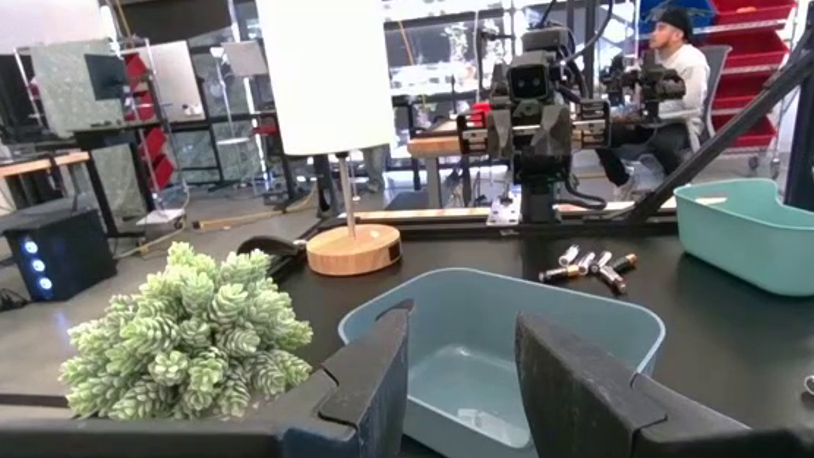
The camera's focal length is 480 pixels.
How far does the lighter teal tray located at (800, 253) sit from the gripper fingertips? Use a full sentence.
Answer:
The gap from the gripper tips to the lighter teal tray located at (800, 253) is around 43.9 centimetres.
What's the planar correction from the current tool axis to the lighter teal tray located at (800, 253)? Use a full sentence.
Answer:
In gripper coordinates, pointing the fingers straight at the lighter teal tray located at (800, 253) calls for a shift of 31.9 centimetres to the right and 8.6 centimetres down.
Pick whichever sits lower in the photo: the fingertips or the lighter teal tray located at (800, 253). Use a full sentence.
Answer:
In the photo, the fingertips appear lower than the lighter teal tray located at (800, 253).
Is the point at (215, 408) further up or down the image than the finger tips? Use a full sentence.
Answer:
The point at (215, 408) is further down in the image.
